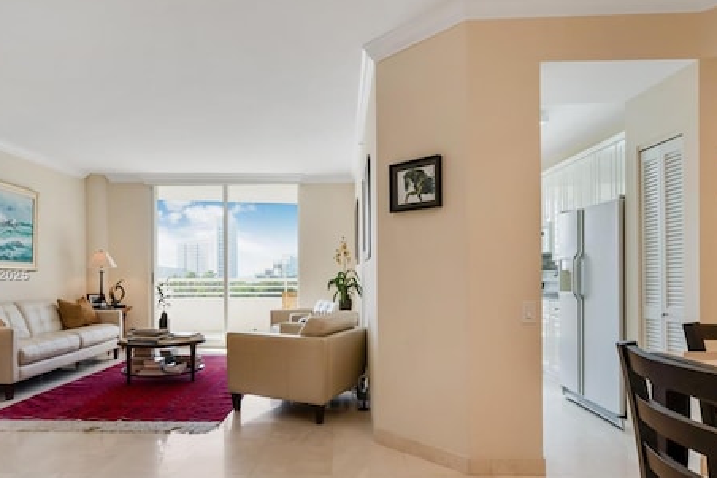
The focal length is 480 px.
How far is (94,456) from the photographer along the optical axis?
278 cm

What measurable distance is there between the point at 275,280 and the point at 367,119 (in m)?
4.27

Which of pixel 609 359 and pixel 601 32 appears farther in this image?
pixel 609 359

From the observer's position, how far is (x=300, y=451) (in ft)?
9.57

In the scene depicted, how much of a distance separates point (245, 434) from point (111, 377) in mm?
2552

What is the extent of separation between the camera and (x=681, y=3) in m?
2.81

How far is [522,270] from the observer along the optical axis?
274cm

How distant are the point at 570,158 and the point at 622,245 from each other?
1687 millimetres

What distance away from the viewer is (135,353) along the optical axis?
15.8ft

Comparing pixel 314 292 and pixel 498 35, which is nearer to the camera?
pixel 498 35

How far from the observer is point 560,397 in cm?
442

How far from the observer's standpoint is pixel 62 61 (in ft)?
11.2

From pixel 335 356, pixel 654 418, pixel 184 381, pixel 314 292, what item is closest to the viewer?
pixel 654 418

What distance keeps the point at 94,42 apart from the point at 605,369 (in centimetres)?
432

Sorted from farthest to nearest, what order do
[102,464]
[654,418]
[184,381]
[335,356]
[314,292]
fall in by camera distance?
[314,292] > [184,381] > [335,356] > [102,464] > [654,418]

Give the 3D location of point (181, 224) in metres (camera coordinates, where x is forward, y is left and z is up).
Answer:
(7.61, 2.88, 0.21)

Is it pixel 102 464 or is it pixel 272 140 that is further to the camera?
pixel 272 140

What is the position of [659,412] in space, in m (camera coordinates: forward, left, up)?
(1.03, -0.64, -0.37)

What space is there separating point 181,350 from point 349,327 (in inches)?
144

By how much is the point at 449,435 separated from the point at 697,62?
2.51 metres

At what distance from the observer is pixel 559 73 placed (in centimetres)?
297

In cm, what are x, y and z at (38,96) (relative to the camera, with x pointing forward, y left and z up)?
(406, 275, 122)

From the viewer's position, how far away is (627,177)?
3.63m
